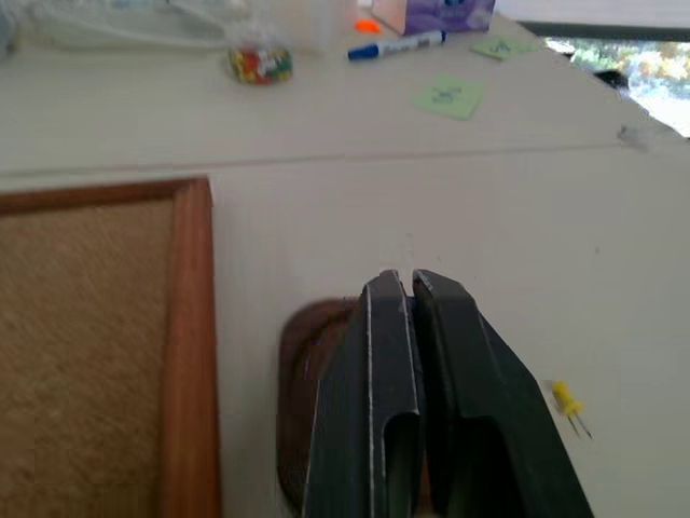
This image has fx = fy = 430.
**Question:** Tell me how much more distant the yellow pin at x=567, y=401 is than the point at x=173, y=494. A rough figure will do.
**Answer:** It's 43 mm farther away.

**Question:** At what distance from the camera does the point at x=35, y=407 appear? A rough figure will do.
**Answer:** Around 149 mm.

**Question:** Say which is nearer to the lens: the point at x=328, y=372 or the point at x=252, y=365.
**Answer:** The nearer one is the point at x=328, y=372.

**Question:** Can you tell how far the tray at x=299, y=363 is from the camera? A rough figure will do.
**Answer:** 171 mm or so.

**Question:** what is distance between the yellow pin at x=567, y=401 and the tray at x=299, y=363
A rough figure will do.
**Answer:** The distance is about 110 mm.

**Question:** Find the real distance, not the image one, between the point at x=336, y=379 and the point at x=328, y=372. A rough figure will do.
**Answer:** It comes to 2 mm.

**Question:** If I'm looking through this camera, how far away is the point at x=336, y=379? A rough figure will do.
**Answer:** Around 65 mm.

